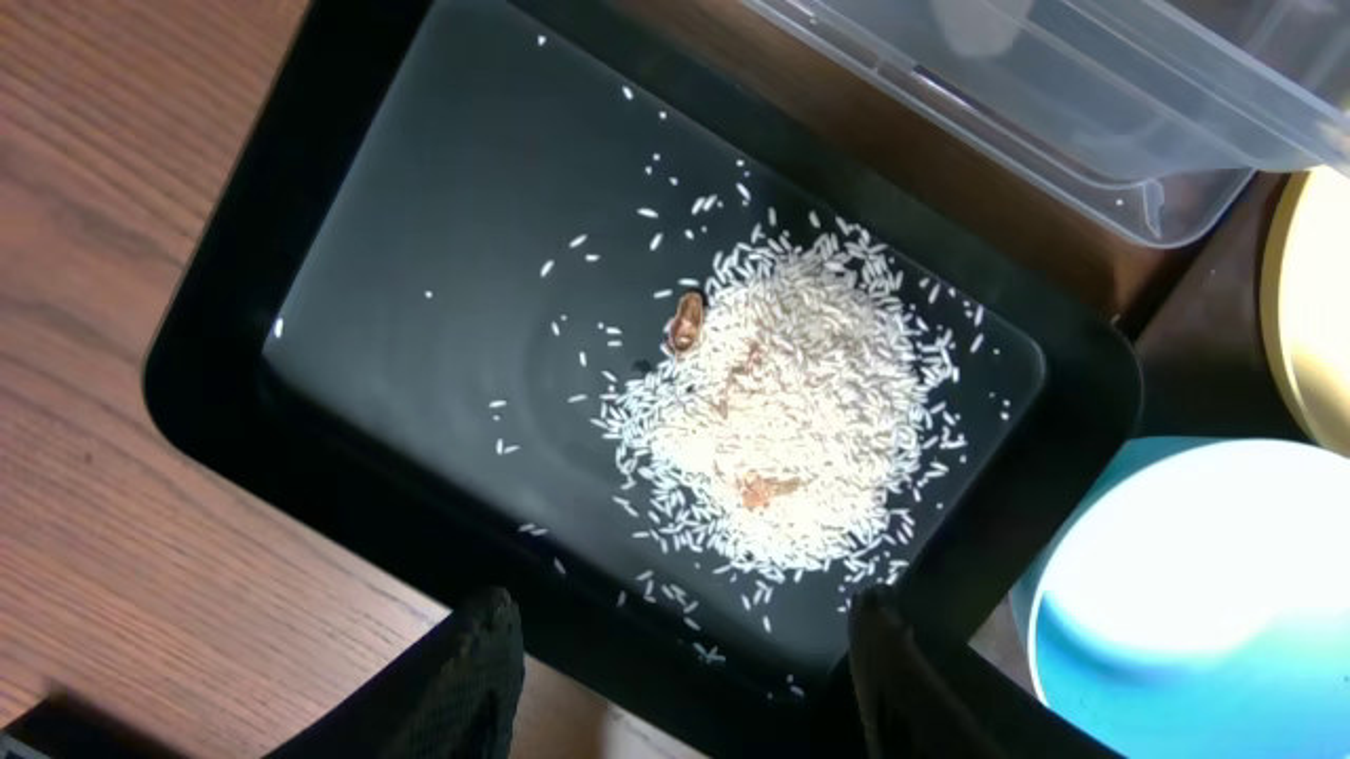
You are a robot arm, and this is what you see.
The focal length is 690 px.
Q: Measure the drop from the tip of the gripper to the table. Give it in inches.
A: 6.1
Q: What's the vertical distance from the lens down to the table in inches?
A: 9.6
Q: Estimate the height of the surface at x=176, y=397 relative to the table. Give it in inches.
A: 1.3
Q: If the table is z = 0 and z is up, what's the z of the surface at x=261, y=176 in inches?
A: 1.3
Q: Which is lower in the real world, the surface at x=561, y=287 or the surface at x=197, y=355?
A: surface at x=561, y=287
